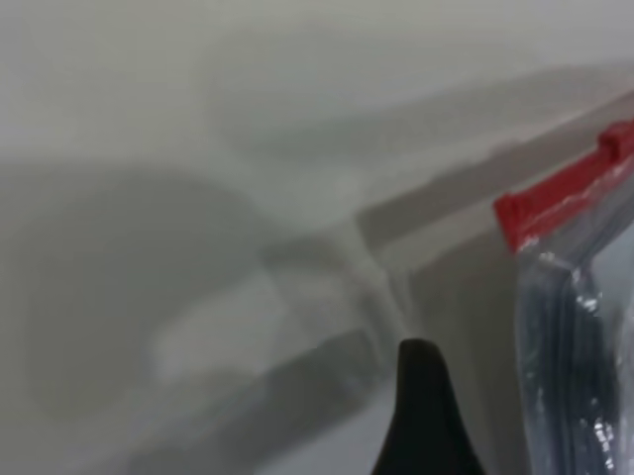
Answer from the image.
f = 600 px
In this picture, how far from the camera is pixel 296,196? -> 15.0 centimetres
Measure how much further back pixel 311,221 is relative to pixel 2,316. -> 3.4 centimetres
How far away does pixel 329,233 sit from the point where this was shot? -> 15.4 centimetres
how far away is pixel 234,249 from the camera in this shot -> 14.1 centimetres
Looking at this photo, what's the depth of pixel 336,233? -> 15.5 centimetres
